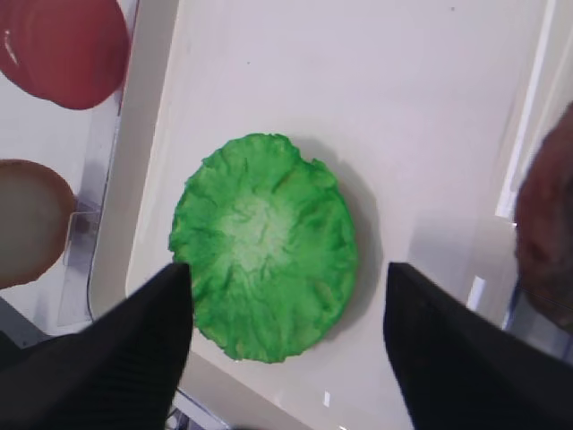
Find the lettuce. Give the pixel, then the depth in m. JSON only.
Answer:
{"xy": [264, 246], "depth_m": 0.225}

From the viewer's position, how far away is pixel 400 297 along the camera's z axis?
10.7cm

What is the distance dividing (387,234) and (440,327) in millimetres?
136

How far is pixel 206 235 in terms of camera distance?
0.249 meters

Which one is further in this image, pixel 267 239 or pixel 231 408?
pixel 231 408

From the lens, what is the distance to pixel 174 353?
10.6 cm

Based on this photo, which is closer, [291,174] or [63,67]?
[291,174]

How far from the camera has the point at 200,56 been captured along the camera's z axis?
286 millimetres

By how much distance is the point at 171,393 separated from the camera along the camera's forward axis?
10.5cm

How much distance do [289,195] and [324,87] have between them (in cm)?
6.5

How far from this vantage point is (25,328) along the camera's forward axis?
1.459 feet

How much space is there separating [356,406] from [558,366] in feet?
0.588

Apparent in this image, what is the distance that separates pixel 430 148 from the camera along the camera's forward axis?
209 mm

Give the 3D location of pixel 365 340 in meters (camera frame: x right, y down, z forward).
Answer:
(0.039, 0.072, 0.226)

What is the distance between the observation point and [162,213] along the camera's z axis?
30.6 cm

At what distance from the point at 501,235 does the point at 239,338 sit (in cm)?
13.4

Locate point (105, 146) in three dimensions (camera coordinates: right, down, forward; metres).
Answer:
(-0.143, -0.042, 0.341)

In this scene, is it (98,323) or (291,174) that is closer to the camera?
(98,323)
